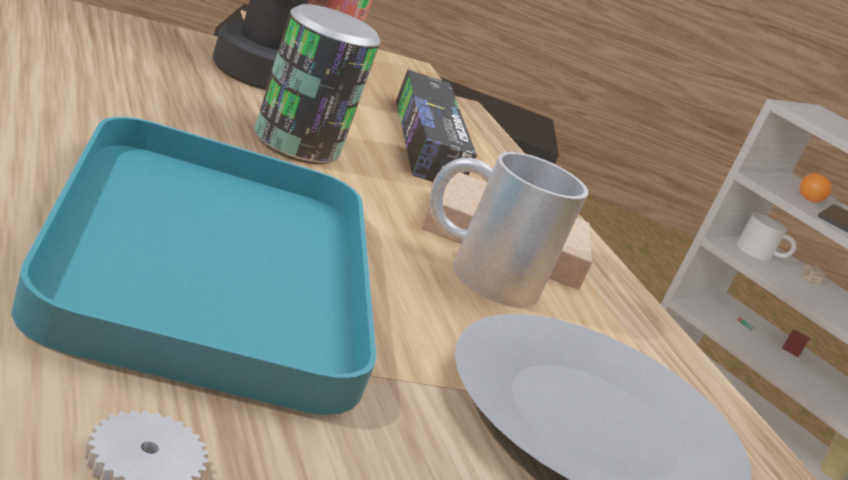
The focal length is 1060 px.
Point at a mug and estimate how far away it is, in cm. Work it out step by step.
Location: (511, 225)
Edge pixels: (465, 285), (526, 154)
Apparent size = √((526 − 465)² + (285 − 154)²) = 145 px
Real size ≈ 10.6 cm
Distance from the camera = focal length × real size ÷ apparent size = 1060 × 10.6 ÷ 145 = 77.5 cm
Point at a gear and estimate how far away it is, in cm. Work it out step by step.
Location: (145, 449)
Edge pixels: (87, 445), (204, 445)
Apparent size = 204 − 87 = 117 px
Real size ≈ 5.2 cm
Distance from the camera = focal length × real size ÷ apparent size = 1060 × 5.2 ÷ 117 = 47.1 cm
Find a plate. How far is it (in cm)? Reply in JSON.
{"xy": [593, 403], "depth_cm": 65.6}
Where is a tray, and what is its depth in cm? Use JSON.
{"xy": [205, 269], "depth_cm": 63.4}
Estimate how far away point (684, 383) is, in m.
0.699
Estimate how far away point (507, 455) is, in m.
0.579
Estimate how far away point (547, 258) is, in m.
0.737
